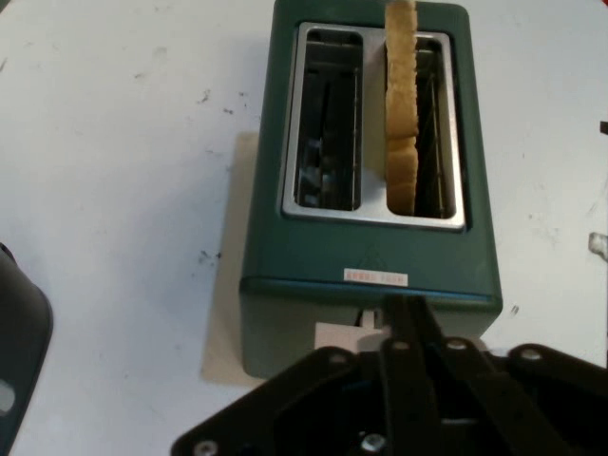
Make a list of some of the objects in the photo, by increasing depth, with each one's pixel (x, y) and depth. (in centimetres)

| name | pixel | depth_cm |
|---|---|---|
| green toaster | [325, 244] | 28.1 |
| bread slice | [402, 156] | 28.5 |
| bread slice | [400, 16] | 28.6 |
| black plastic object | [26, 314] | 38.1 |

